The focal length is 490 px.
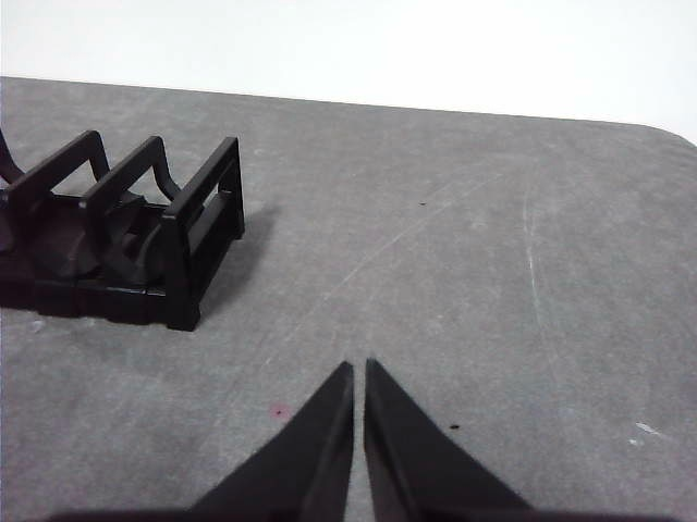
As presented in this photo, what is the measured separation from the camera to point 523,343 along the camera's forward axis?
305 mm

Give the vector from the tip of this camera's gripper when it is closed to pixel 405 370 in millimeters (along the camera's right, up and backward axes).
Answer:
(27, -34, -156)

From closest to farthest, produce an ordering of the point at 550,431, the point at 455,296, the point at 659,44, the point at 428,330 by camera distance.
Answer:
1. the point at 550,431
2. the point at 428,330
3. the point at 455,296
4. the point at 659,44

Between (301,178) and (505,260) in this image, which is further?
(301,178)

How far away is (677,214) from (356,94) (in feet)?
1.367

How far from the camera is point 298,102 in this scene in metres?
0.675

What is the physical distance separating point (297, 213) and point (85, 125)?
30.4cm

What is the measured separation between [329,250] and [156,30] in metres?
0.467

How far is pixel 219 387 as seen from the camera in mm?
260

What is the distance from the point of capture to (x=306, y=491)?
0.070 meters

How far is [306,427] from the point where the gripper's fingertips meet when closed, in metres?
0.036

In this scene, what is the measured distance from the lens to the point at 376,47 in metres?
0.649

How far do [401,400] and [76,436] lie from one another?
20.0 cm

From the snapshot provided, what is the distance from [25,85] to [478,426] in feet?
2.346

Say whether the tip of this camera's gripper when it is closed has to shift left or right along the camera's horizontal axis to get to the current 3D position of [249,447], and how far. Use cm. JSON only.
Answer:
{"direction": "left", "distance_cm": 5.2}

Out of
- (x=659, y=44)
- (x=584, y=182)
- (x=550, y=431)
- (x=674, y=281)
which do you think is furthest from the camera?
(x=659, y=44)

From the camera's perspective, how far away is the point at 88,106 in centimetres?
60.1

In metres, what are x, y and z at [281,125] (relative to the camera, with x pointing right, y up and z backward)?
(-0.092, 0.162, -0.595)

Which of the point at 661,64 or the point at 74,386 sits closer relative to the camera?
the point at 74,386

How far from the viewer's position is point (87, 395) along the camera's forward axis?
0.821ft

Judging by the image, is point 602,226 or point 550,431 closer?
point 550,431

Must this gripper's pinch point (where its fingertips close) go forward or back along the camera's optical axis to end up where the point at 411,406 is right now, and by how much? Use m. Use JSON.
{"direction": "back", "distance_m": 0.027}

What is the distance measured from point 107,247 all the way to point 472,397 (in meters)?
0.220

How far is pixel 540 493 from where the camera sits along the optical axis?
0.223m

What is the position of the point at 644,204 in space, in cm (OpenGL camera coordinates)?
(27.9, 5.3, -48.1)

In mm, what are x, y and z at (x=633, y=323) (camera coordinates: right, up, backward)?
(183, -43, -328)

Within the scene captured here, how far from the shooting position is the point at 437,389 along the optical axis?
269 millimetres
